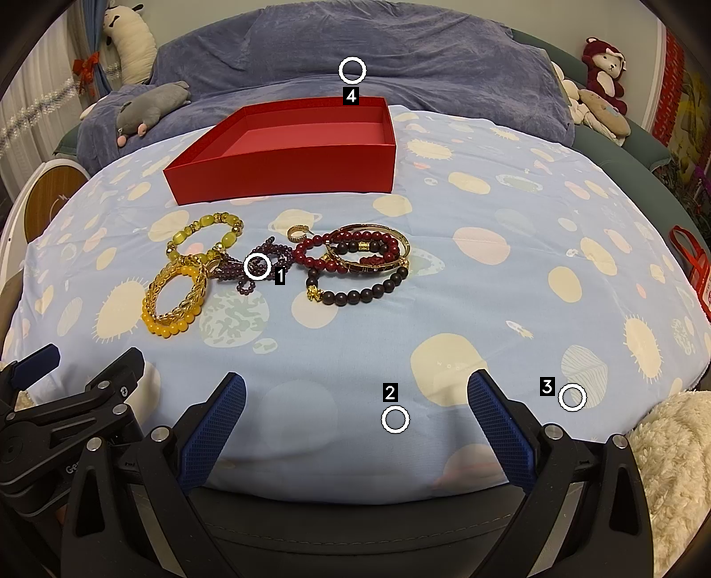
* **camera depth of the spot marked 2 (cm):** 12.7
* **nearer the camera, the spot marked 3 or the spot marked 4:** spot marked 3
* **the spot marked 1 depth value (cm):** 18.1
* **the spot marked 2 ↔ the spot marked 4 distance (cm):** 135.4
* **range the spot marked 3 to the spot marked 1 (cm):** 22.6
